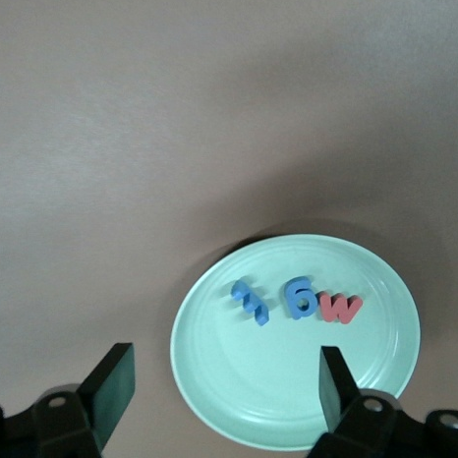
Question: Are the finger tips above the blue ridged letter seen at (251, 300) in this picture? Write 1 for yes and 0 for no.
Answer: 0

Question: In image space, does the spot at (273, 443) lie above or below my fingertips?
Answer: below

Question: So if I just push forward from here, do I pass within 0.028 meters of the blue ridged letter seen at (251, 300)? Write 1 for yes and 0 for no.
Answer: 1

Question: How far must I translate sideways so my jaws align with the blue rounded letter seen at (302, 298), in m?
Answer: 0.051 meters to the right

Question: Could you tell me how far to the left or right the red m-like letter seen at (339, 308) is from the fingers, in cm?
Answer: 8.2 centimeters to the right

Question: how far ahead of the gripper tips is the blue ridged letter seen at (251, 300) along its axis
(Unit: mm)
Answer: 132 millimeters

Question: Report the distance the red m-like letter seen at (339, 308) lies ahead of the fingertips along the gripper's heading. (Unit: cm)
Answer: 14.5 centimeters

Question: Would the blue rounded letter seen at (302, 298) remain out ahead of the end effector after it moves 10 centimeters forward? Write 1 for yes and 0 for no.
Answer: 1

